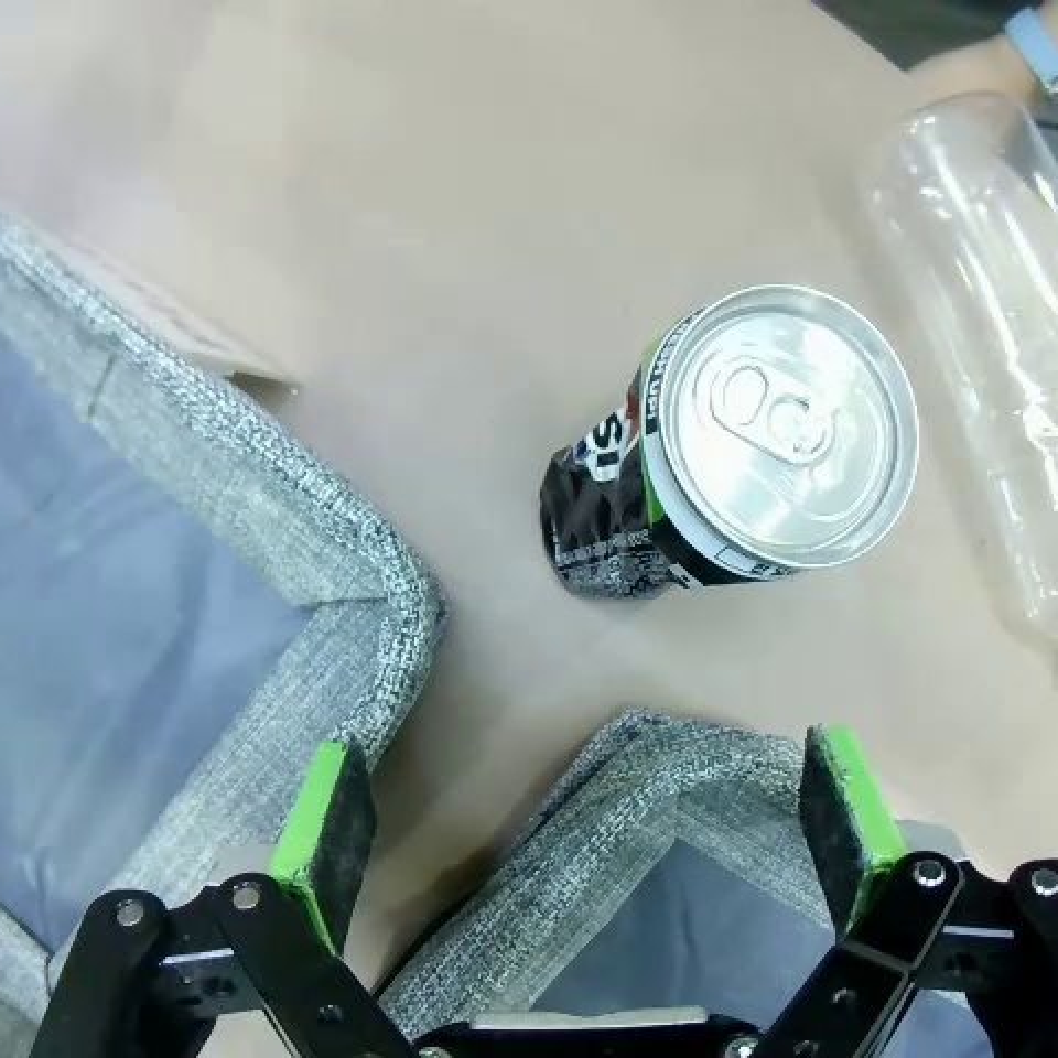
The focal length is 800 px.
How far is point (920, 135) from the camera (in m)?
0.243
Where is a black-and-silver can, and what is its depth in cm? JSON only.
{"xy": [752, 457], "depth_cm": 14.0}
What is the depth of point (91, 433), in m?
0.234
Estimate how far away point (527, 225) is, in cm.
27.5
